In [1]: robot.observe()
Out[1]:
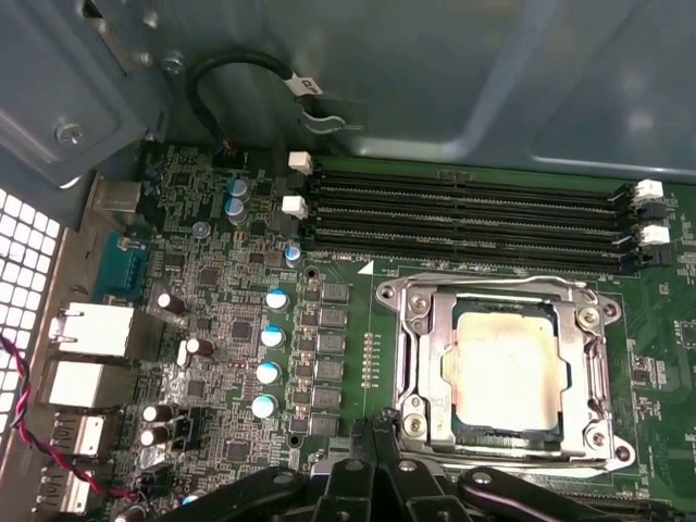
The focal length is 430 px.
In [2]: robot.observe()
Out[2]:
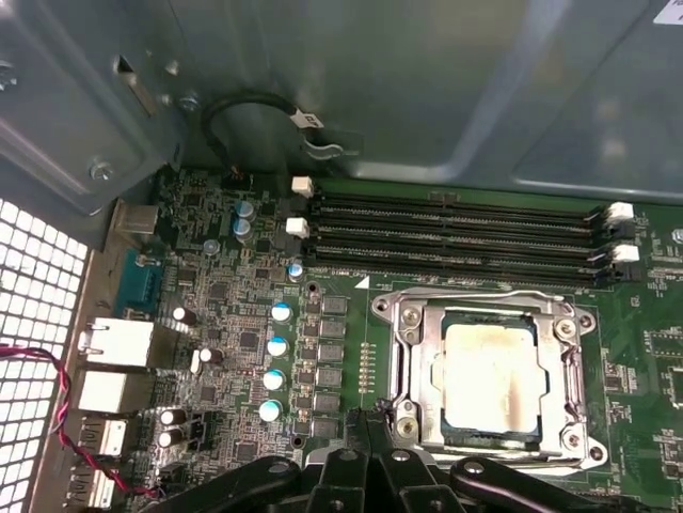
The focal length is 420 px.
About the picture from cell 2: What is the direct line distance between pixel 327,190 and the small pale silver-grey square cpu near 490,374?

0.114 m

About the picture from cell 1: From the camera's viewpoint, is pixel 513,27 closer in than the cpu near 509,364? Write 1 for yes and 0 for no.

1

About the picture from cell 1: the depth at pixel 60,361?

0.146 m

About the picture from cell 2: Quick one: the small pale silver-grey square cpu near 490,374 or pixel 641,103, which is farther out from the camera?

the small pale silver-grey square cpu near 490,374

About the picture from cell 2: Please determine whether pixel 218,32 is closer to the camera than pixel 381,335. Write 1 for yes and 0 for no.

1

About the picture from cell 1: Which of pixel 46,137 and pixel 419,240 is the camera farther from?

pixel 419,240

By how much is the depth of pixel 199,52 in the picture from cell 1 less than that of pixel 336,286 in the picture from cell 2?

0.054 m

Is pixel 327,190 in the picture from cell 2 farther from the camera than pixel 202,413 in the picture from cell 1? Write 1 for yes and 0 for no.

1

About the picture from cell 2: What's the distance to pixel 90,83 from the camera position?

0.116 m

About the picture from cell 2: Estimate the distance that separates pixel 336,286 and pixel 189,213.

0.081 m

